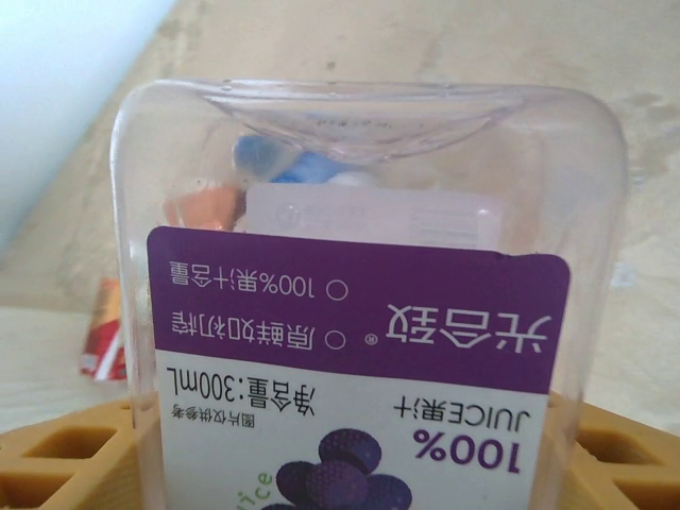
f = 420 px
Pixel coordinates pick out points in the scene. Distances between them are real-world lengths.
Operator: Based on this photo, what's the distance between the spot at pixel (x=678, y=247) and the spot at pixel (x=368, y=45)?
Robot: 25.0 cm
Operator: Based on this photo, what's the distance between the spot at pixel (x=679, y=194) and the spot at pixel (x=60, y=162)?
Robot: 68.4 cm
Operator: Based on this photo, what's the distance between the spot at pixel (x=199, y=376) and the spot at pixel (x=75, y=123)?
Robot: 62.0 cm
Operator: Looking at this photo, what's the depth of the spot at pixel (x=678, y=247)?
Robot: 21.1 cm
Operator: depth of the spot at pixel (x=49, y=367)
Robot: 36.9 cm
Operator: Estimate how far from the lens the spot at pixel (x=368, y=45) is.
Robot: 33.0 cm
